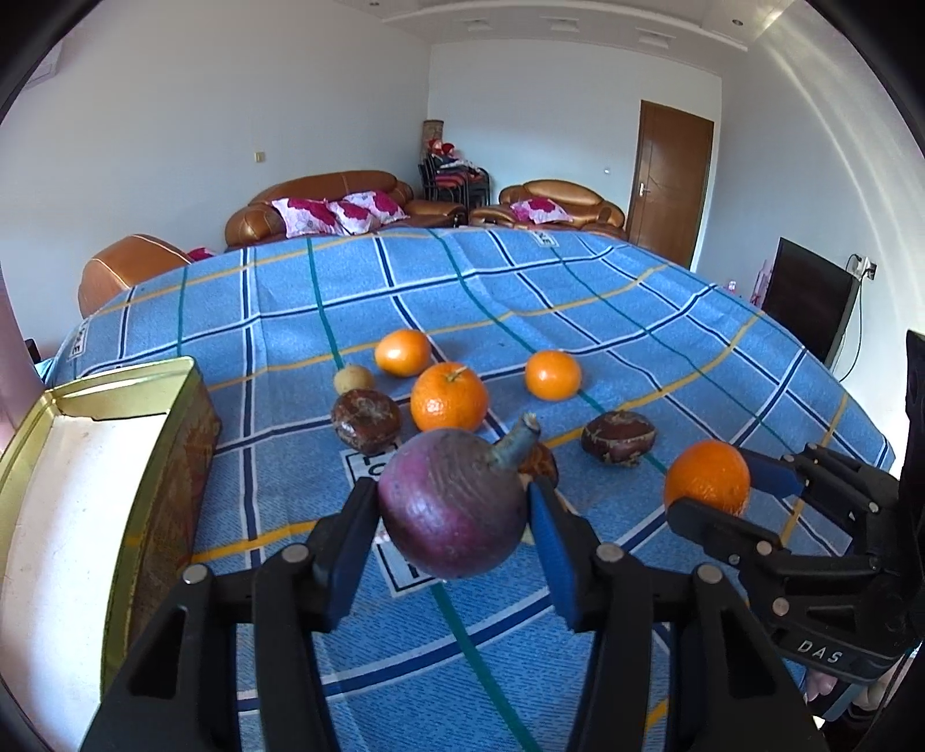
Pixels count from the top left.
[INFO] the purple fruit at [454, 503] vs the blue checked cloth at [578, 301] farther: the blue checked cloth
[INFO] lens-to-orange at [706, 475] distance: 11.9 centimetres
[INFO] width (the purple fruit at [454, 503]): 4.5 centimetres
